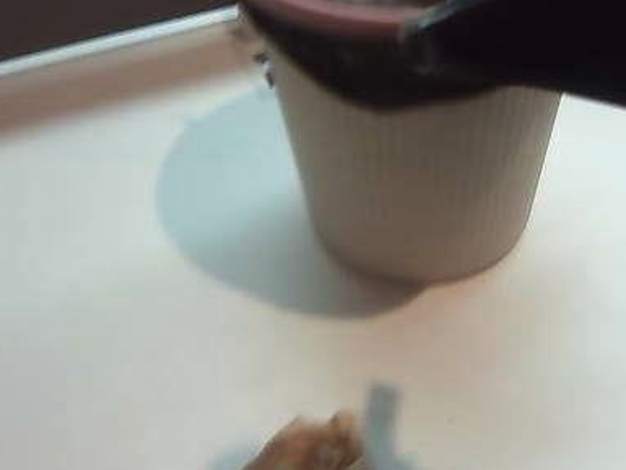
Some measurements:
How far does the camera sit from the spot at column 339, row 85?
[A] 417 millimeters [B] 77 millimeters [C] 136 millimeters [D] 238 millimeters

A

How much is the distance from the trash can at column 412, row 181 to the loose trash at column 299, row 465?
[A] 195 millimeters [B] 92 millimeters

A

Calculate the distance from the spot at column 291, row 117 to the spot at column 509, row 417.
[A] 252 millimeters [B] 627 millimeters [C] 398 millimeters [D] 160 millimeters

A

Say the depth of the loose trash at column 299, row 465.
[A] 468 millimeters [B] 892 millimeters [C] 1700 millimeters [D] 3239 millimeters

A

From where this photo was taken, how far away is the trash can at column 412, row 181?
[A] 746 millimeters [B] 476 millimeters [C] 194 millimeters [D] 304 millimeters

B

